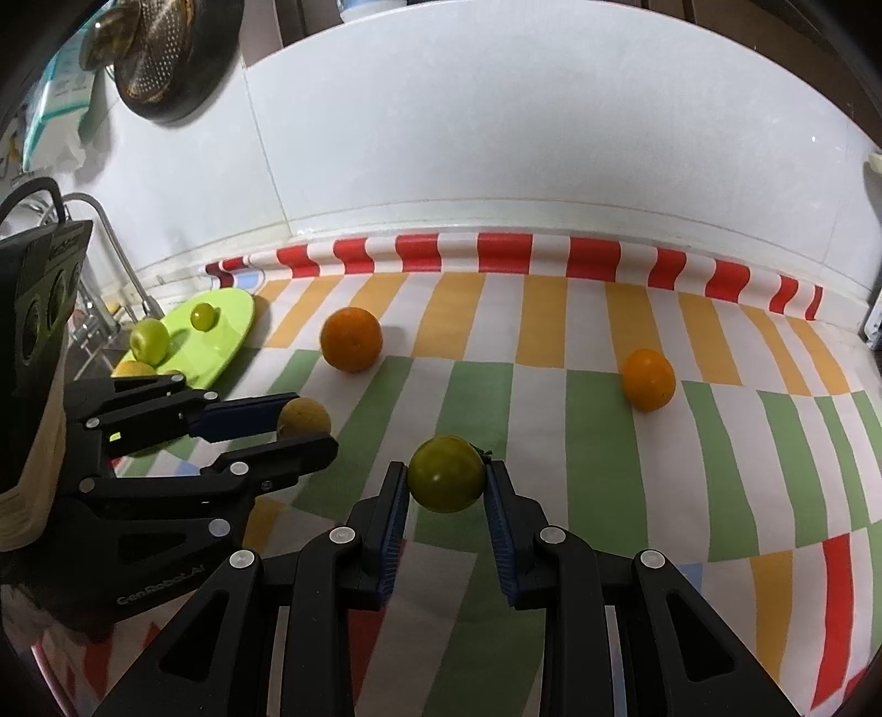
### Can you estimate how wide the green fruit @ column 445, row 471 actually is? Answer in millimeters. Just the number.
26

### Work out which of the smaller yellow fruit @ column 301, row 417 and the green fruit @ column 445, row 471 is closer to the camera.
green fruit

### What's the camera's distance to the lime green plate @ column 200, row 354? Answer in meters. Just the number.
0.26

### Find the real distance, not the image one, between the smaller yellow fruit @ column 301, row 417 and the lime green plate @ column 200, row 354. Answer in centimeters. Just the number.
21

